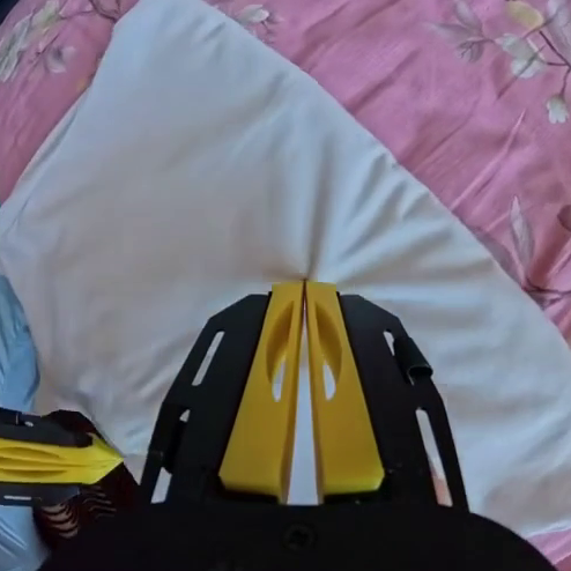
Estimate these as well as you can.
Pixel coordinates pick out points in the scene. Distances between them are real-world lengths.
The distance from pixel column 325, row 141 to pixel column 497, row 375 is 17.4 cm.
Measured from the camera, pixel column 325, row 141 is 18.4 cm away.
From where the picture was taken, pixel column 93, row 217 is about 22.0 cm away.
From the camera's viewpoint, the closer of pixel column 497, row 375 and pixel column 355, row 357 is pixel column 355, row 357.
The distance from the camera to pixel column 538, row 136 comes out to 16.6 cm.
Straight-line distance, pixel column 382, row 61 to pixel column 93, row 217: 23.8 cm.
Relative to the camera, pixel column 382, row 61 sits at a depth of 18.4 cm.
